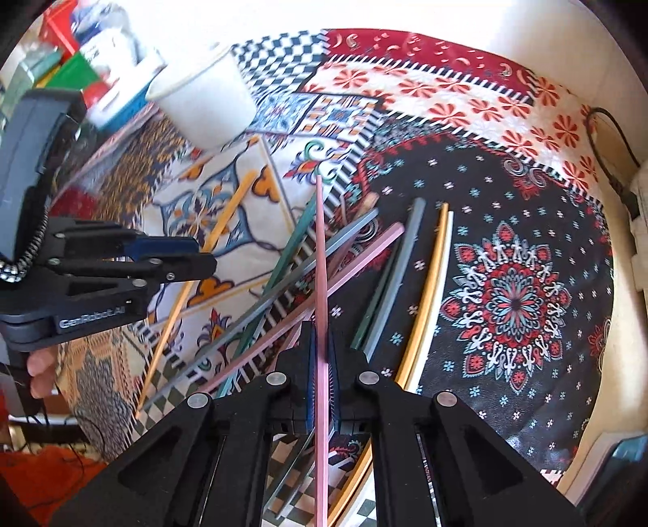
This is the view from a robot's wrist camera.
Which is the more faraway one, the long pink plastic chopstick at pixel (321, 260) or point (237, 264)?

Point (237, 264).

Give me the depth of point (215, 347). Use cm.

14.4 cm.

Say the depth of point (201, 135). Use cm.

20.1 cm.

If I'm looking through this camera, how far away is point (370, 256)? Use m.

0.147 m.

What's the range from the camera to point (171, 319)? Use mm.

162 mm.

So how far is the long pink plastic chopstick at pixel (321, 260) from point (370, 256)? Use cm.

3.3 cm.

